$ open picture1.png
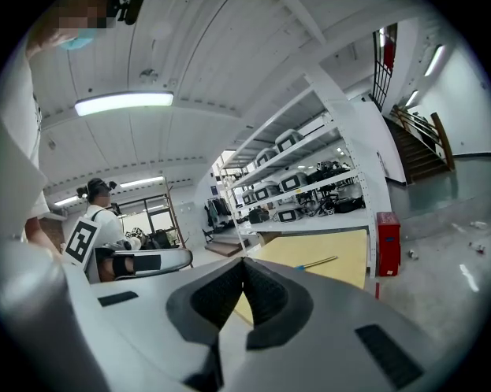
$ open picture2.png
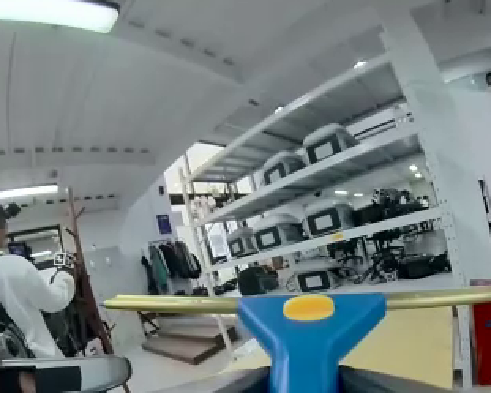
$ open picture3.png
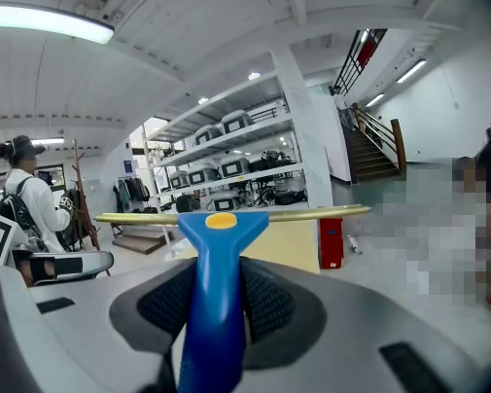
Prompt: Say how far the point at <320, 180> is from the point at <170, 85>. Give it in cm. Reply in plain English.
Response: Close to 264 cm.

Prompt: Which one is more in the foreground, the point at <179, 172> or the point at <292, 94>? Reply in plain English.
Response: The point at <292, 94> is closer to the camera.

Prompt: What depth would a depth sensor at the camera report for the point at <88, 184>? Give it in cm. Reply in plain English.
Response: That's 253 cm.

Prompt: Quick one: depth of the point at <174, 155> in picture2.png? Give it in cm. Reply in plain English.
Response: It's roughly 341 cm from the lens.

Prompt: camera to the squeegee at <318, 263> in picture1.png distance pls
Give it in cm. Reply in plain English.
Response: I'd say 37 cm.

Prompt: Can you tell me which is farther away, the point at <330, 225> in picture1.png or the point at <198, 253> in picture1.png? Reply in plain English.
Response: The point at <198, 253> in picture1.png is further.

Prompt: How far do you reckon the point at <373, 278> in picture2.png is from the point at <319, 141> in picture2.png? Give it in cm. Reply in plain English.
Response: Straight line: 96 cm.

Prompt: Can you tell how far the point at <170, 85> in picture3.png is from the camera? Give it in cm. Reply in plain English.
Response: Looks like 185 cm.

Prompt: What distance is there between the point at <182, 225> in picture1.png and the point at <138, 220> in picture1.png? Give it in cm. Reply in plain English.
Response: About 173 cm apart.

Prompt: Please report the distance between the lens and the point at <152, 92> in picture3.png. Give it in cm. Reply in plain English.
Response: Maybe 192 cm.

